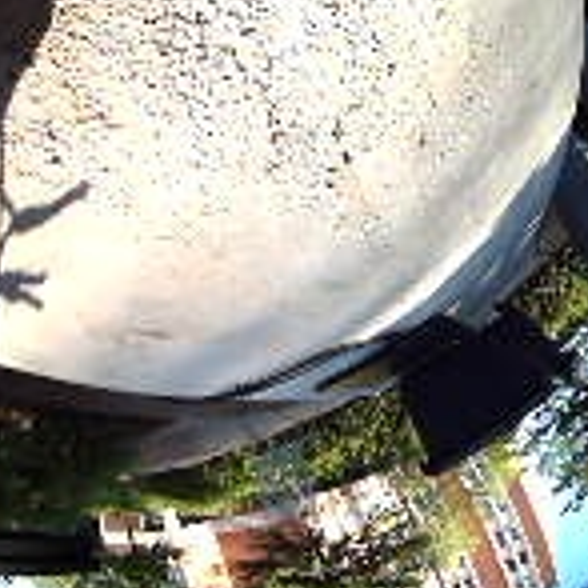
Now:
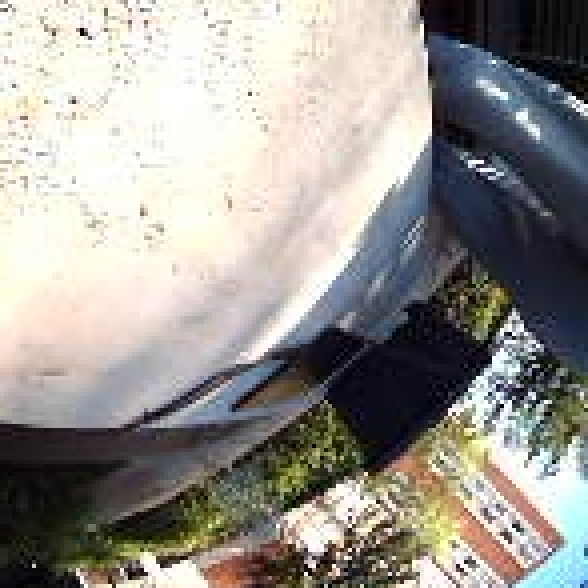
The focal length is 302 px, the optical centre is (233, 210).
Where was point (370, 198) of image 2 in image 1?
[521, 172]
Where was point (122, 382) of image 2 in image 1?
[228, 350]
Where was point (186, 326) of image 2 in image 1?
[323, 292]
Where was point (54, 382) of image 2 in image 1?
[153, 344]
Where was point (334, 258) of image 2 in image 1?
[475, 236]
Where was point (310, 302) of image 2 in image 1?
[437, 282]
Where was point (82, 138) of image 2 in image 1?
[292, 8]
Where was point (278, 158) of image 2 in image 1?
[473, 98]
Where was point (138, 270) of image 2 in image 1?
[303, 213]
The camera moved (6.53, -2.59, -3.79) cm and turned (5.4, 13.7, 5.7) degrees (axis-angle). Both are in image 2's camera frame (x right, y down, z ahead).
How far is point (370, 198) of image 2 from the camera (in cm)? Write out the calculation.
Match in image 1: (521, 172)
Lens distortion: too large to triangulate
Estimated depth ≈ 32.4 cm
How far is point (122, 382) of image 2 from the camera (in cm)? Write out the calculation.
Match in image 1: (228, 350)
Lens distortion: too large to triangulate
Estimated depth ≈ 27.3 cm
